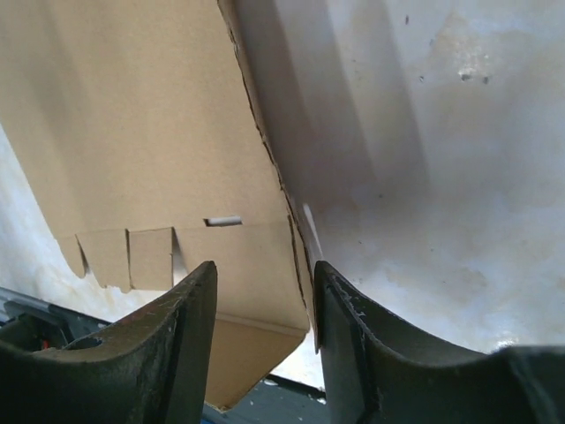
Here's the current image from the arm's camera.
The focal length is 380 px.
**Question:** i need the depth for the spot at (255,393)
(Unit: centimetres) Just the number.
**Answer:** 23.9

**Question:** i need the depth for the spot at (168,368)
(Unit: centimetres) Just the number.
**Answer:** 7.6

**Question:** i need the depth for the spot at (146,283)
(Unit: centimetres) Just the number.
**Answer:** 26.9

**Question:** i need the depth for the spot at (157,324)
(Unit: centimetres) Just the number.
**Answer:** 8.3

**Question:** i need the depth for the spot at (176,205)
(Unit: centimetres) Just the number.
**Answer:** 21.9

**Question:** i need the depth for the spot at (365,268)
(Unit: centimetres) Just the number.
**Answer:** 15.8

